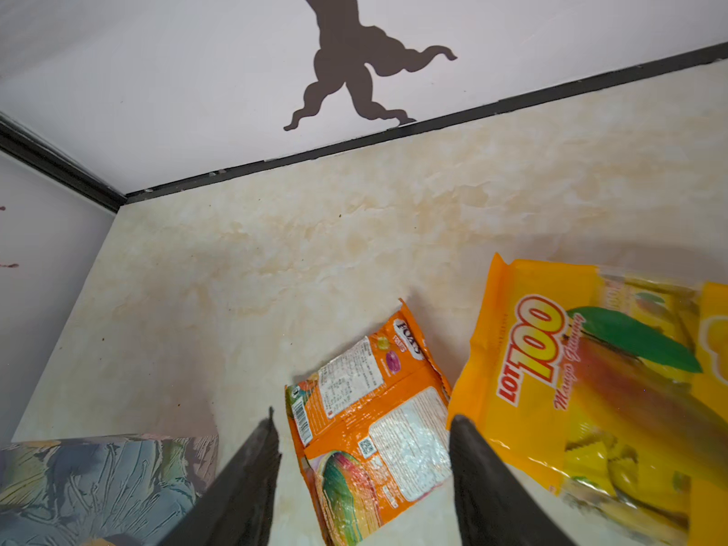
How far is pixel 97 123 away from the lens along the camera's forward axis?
486mm

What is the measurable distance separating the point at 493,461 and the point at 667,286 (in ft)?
0.635

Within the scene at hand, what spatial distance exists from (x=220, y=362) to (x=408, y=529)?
0.256 metres

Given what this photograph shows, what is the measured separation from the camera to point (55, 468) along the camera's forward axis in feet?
0.682

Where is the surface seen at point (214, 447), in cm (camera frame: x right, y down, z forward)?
(-15.7, 17.0, 32.7)

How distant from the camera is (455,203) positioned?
0.330 meters

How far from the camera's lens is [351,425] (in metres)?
0.258

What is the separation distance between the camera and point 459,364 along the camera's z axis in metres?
0.274

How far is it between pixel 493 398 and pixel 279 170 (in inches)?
16.02

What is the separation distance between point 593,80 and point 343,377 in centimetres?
40.4

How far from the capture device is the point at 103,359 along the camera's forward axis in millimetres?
456

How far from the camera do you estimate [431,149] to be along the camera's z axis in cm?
36.9

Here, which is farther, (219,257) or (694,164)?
(219,257)

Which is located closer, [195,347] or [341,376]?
[341,376]

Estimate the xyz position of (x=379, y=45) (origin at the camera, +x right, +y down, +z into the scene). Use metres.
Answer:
(0.018, -0.250, 0.348)

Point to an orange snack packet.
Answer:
(352, 378)

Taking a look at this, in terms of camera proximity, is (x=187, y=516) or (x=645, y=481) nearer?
(x=187, y=516)

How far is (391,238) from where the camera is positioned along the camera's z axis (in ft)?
1.132
